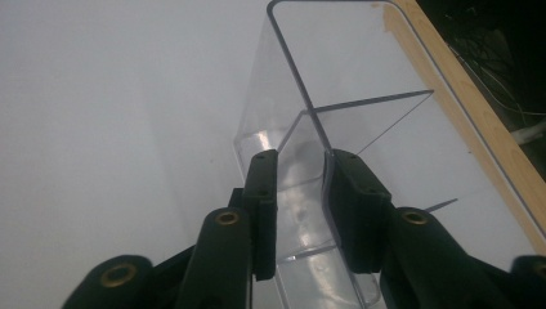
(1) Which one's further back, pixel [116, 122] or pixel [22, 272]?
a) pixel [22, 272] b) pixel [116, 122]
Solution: b)
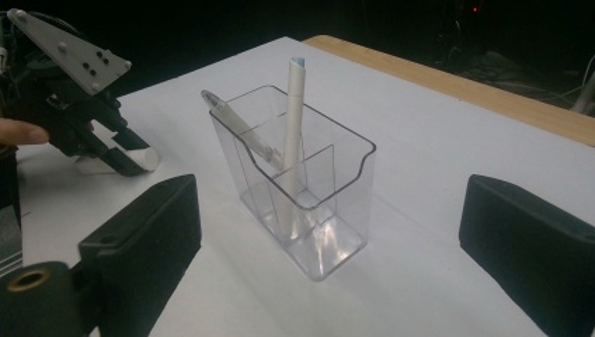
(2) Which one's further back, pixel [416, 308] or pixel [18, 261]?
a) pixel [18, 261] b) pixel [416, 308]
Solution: a)
